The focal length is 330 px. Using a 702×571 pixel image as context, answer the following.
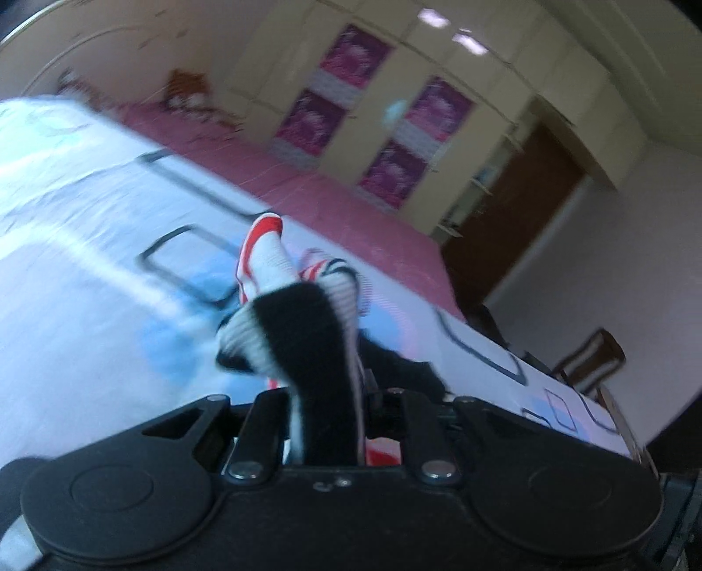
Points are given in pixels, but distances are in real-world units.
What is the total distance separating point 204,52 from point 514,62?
218.1 cm

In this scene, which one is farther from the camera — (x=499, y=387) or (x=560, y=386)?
(x=560, y=386)

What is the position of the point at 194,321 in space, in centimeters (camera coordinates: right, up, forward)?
(-12.8, -2.1, 26.1)

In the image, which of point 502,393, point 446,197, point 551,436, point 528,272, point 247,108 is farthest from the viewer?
point 528,272

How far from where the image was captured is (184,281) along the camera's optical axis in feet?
0.942

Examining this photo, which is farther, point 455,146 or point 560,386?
point 455,146

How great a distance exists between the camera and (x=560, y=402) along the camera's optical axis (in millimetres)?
602

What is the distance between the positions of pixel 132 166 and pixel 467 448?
0.509 m

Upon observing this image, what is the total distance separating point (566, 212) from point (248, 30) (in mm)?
3345

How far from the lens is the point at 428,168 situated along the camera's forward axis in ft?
7.582

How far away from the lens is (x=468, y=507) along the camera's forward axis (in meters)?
0.048

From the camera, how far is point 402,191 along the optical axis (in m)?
2.420

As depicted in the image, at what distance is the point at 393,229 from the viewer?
1.749 metres

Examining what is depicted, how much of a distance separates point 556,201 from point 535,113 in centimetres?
94.9

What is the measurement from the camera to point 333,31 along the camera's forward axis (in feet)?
5.817

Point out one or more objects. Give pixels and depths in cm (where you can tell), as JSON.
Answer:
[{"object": "garment", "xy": [307, 325]}, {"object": "chair", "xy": [588, 356], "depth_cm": 188.8}]

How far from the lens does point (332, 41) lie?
1820mm

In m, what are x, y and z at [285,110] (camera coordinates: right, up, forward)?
(-0.430, 1.380, 2.120)
